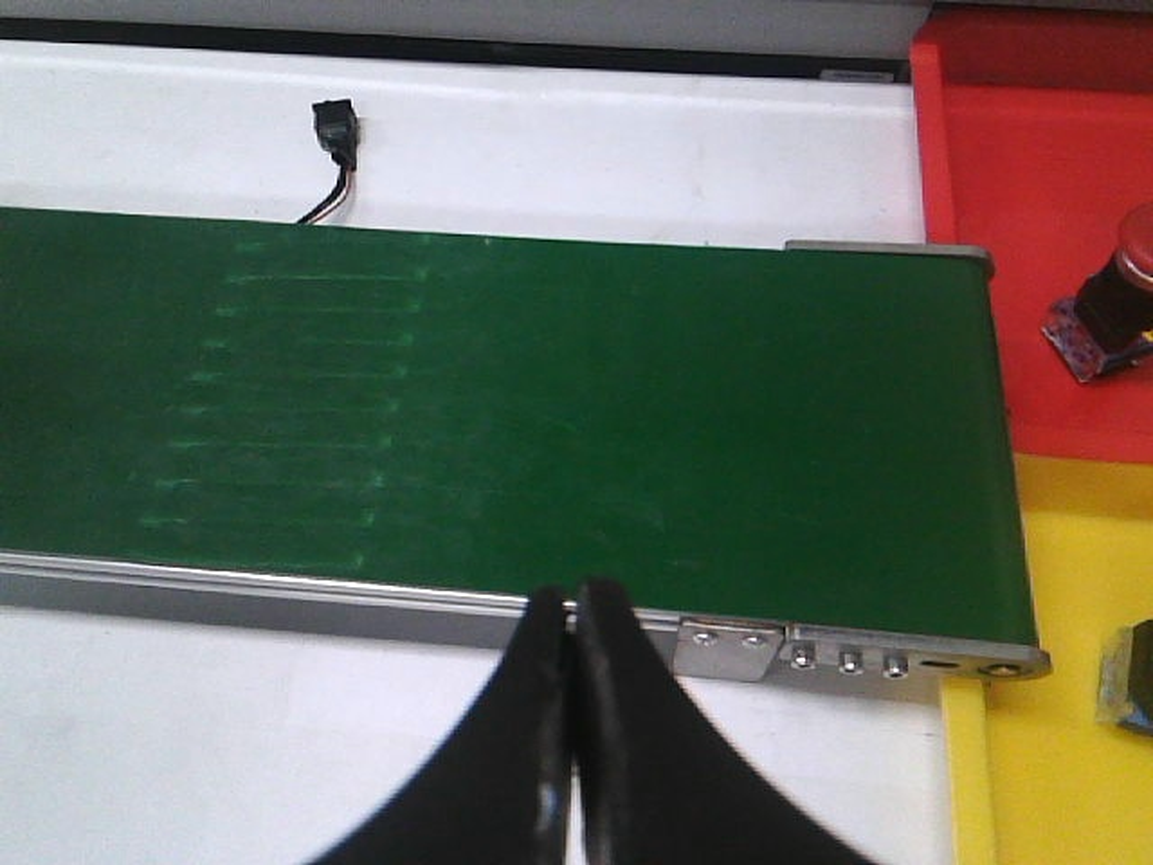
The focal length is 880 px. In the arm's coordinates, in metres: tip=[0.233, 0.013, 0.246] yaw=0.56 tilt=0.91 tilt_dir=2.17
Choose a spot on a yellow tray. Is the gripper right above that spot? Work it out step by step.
Yellow tray: at (1051, 784)
Spot straight below the gripper: (630, 820)
Gap right in the picture ≈ 0.146 m
Gap up in the picture ≈ 0.017 m
Picture right, in the arm's axes = (cos(yaw), sin(yaw)) = (cos(0.56), sin(0.56)) = (0.847, 0.531)
Picture up, in the arm's axes = (-sin(yaw), cos(yaw)) = (-0.531, 0.847)
Move = gap right × picture right + gap up × picture up = 0.146 × (0.847, 0.531) + 0.017 × (-0.531, 0.847) = (0.115, 0.092) m
Goal = tip + move = (0.233, 0.013) + (0.115, 0.092) = (0.348, 0.105) m
Distance to move = √(0.115² + 0.092²) = 0.147 m
Lined up (within 0.02 m)? 0.147 ≥ 0.02, so no
